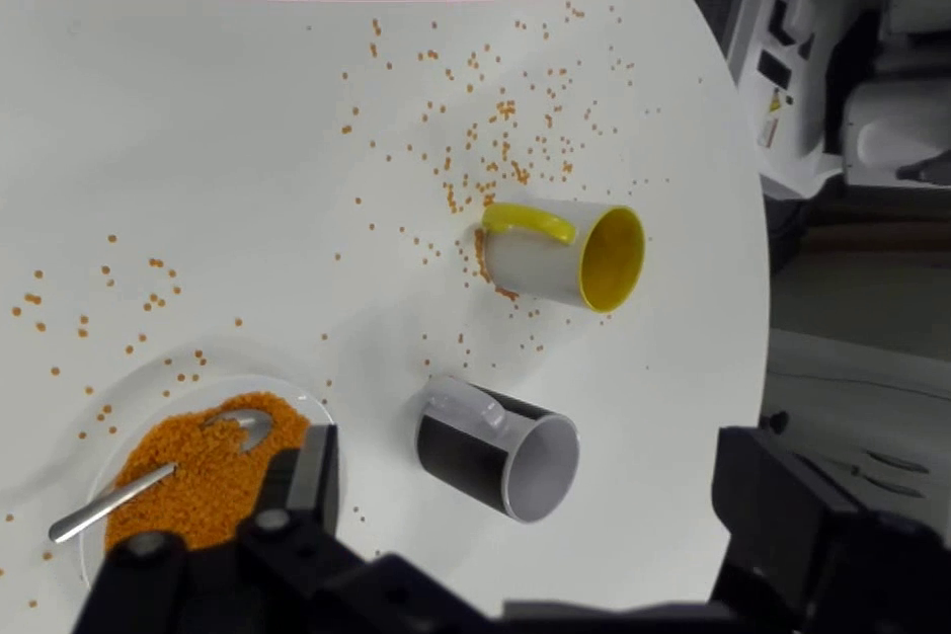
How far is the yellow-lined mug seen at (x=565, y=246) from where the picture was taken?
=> approximately 50.2 centimeters
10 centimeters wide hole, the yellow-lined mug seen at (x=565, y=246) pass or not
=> yes
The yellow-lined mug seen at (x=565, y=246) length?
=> approximately 12.4 centimeters
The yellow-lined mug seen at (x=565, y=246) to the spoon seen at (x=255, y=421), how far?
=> approximately 25.3 centimeters
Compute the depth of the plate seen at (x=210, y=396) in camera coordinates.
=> approximately 43.1 centimeters
